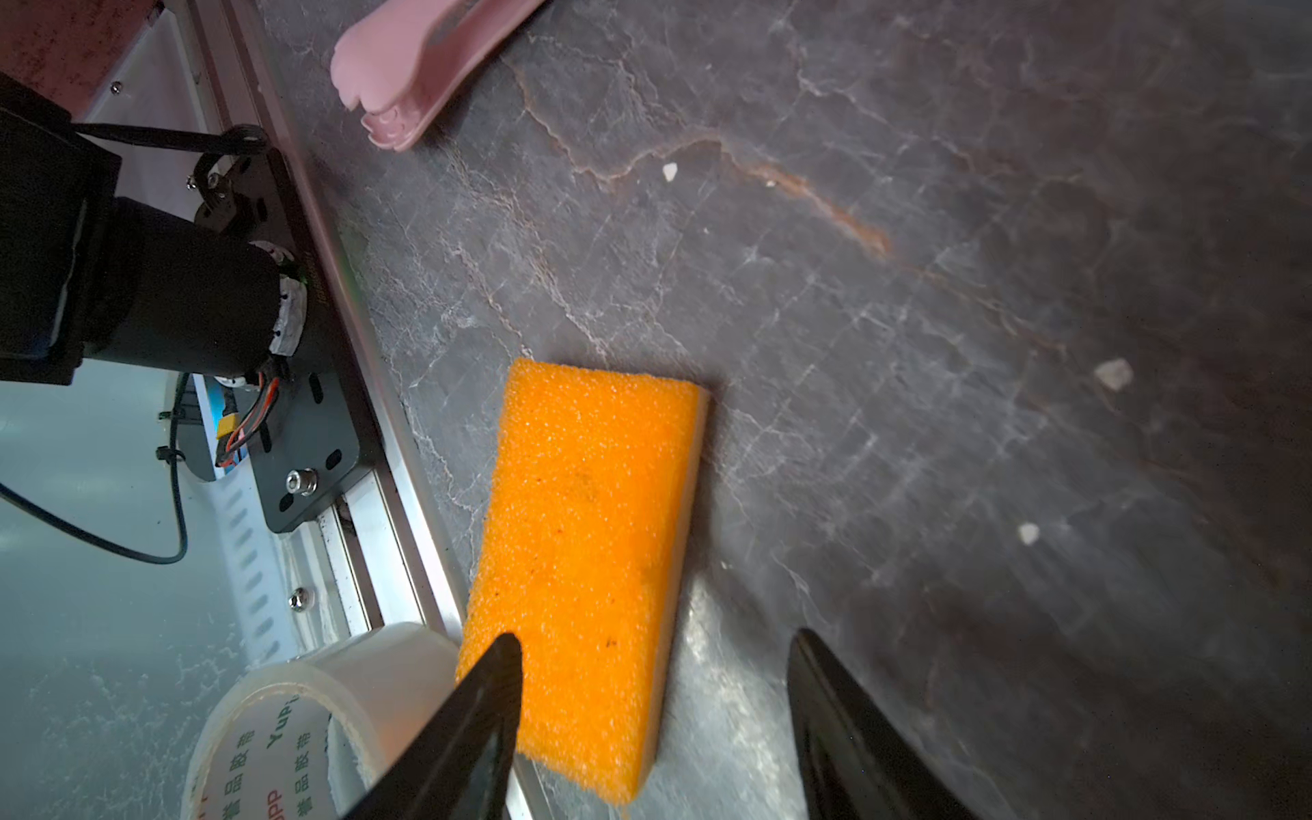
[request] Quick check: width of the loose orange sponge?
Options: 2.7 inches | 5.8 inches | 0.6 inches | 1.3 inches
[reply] 2.7 inches
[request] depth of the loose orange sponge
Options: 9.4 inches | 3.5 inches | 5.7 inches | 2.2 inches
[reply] 5.7 inches
